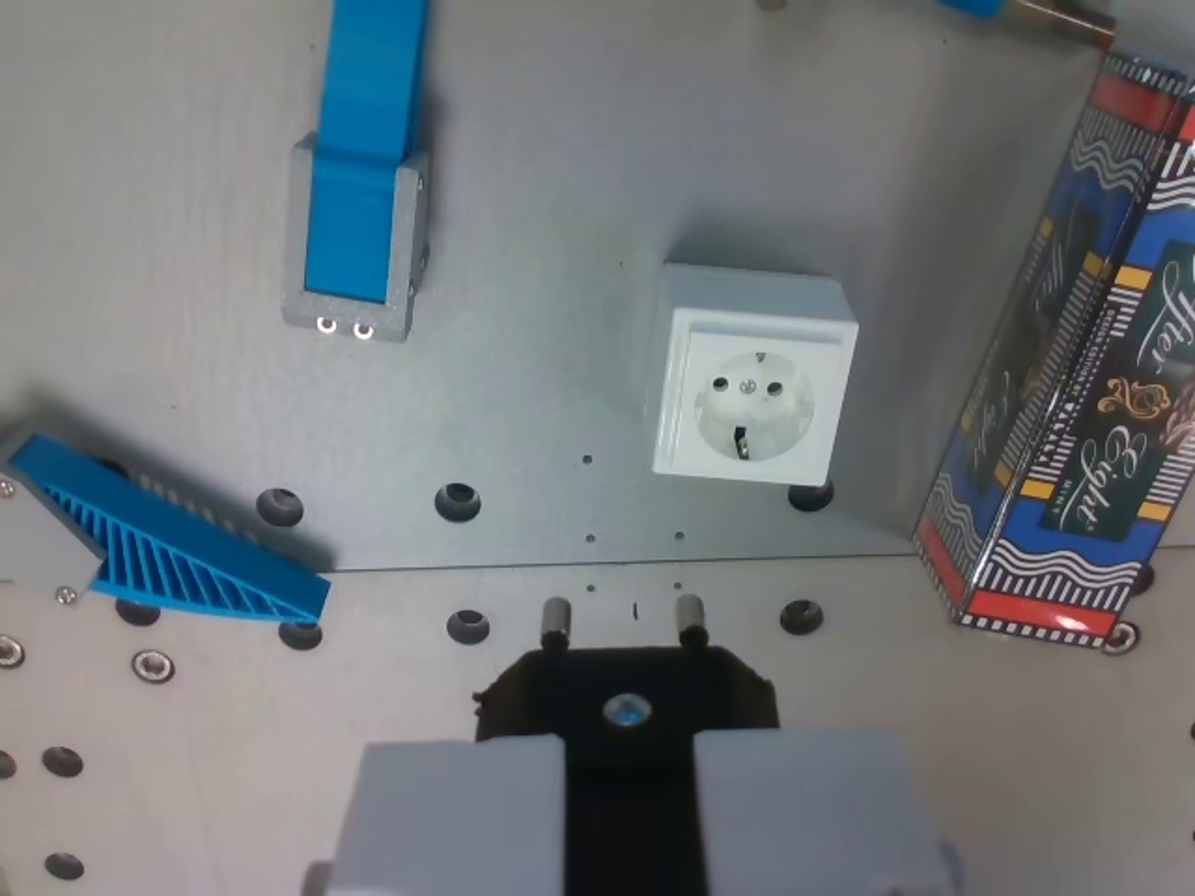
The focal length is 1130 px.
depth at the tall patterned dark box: 37.6 centimeters
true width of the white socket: 6.2 centimeters
